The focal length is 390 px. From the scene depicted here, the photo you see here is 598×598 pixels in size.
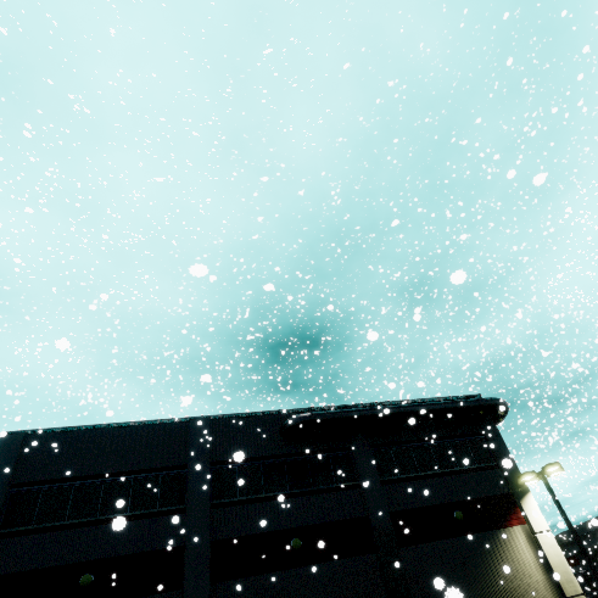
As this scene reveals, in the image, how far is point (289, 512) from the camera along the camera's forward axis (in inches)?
690

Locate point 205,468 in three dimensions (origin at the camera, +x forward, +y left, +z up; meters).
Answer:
(18.21, 4.25, -7.95)

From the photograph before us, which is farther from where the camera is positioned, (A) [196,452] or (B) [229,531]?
(A) [196,452]

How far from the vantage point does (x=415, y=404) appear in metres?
20.9

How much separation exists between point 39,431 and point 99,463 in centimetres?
281

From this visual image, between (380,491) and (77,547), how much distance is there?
1288 centimetres

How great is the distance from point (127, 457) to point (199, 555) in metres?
5.50

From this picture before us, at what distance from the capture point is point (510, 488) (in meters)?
19.5

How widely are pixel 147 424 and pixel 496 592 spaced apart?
689 inches

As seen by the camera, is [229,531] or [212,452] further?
[212,452]

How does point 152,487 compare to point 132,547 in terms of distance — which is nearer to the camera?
point 132,547

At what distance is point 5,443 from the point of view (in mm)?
17870

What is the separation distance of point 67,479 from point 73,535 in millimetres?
2349

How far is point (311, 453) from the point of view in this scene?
19.6 m

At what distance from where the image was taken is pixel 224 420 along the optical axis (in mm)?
20178

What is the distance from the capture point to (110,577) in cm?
1517

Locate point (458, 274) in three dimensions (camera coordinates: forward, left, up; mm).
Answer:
(2788, -1177, 155)

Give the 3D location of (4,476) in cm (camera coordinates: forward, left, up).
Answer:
(1695, 1218, -754)

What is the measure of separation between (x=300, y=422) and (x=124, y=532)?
27.9 feet

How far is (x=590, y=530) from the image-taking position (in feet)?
141

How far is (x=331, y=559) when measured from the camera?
647 inches
